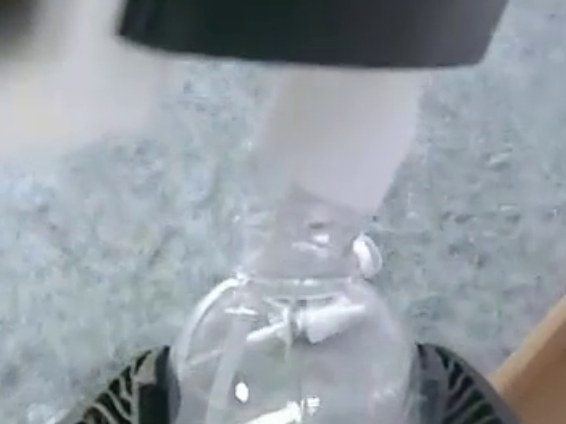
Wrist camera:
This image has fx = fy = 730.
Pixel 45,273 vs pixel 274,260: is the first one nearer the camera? No.
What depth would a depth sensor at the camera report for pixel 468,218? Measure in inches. 14.5 in.
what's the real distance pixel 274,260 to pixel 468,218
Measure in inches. 10.5 in.
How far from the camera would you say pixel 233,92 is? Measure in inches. 15.0 in.
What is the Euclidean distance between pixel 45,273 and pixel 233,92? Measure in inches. 5.5 in.
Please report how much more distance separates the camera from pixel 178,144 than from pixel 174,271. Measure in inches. 2.2 in.
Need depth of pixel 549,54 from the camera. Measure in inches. 18.2 in.
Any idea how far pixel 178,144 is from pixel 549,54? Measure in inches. 10.1 in.
